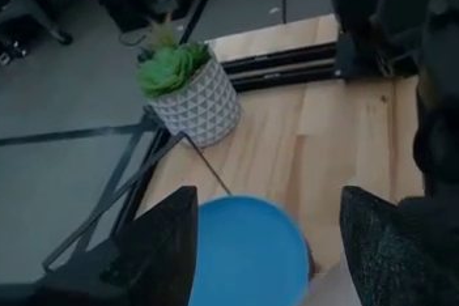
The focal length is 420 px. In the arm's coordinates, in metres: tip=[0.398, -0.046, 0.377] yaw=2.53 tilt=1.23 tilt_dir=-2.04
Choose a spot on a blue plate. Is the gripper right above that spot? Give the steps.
Blue plate: pixel (242, 276)
Spot straight below the gripper: below the image
Offset right in the image ≈ -0.124 m
Offset up in the image ≈ 0.175 m
Image right, in the arm's axes = (cos(yaw), sin(yaw)) = (cos(2.53), sin(2.53)) = (-0.819, 0.574)
Image up, in the arm's axes = (-sin(yaw), cos(yaw)) = (-0.574, -0.819)
Move = offset right × image right + offset up × image up = -0.124 × (-0.819, 0.574) + 0.175 × (-0.574, -0.819) = (0.001, -0.215) m
Goal = tip + move = (0.398, -0.046) + (0.001, -0.215) = (0.399, -0.261) m
Distance to move = √(0.001² + (-0.215)²) = 0.215 m
Lined up (within 0.02 m)? 0.215 ≥ 0.02, so no
